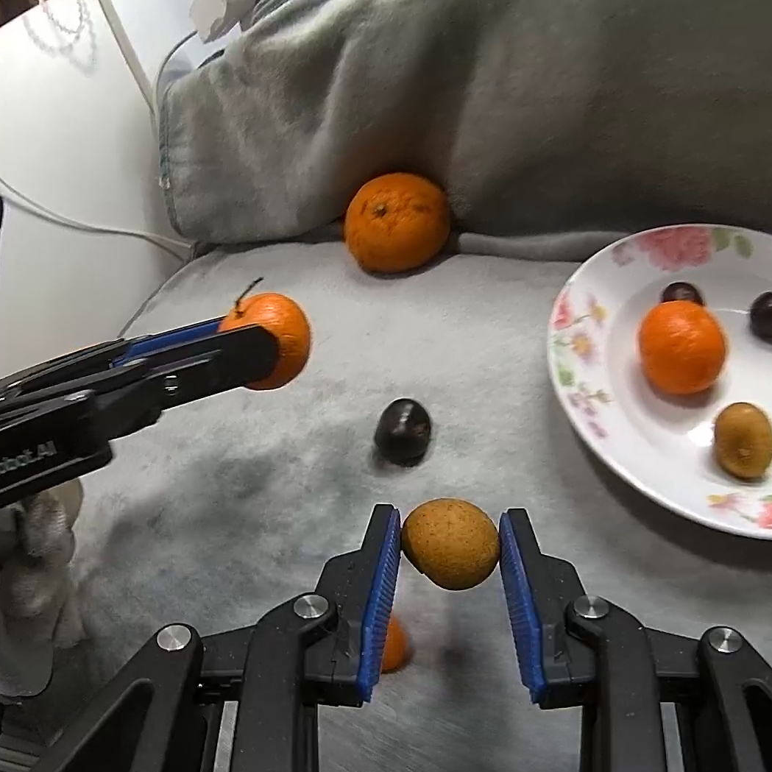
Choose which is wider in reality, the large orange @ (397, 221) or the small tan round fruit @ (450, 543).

The large orange.

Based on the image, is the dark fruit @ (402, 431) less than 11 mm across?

No.

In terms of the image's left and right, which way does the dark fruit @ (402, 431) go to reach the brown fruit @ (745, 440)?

Right.

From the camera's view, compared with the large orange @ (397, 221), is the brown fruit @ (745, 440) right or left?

Right.

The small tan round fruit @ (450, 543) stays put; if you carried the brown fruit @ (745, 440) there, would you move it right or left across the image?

Left.

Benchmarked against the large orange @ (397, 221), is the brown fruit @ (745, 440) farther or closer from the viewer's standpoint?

Closer.

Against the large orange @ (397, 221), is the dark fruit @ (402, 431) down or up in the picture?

Down.

